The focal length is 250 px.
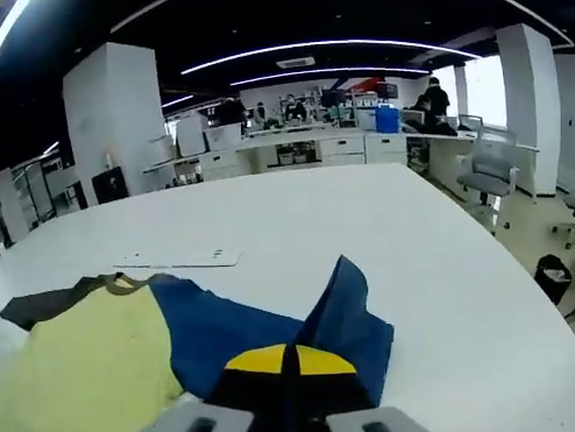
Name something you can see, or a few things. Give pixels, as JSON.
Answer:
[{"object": "lifted blue sleeve", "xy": [343, 311]}]

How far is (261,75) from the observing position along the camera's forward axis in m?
5.03

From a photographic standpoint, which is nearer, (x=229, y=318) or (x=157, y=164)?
(x=229, y=318)

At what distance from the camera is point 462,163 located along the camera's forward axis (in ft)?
5.85

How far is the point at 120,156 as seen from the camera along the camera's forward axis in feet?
6.90

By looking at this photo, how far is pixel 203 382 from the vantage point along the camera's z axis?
17.4 cm

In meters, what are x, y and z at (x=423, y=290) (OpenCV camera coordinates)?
(0.163, 0.088, 0.253)

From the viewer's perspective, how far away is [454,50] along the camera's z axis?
126.90 inches

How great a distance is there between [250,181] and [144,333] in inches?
26.84

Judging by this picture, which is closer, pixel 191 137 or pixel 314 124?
pixel 191 137

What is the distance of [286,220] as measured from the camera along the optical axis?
1.630 ft

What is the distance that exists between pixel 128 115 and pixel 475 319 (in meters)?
3.03

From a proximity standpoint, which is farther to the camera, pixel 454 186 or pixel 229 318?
pixel 454 186

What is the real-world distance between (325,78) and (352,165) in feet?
17.74

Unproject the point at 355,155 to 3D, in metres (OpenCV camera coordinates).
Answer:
(0.586, -0.527, 2.020)

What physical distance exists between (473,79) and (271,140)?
4.63m

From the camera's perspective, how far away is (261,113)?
196.49 inches

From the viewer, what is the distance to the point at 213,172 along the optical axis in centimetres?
218.6
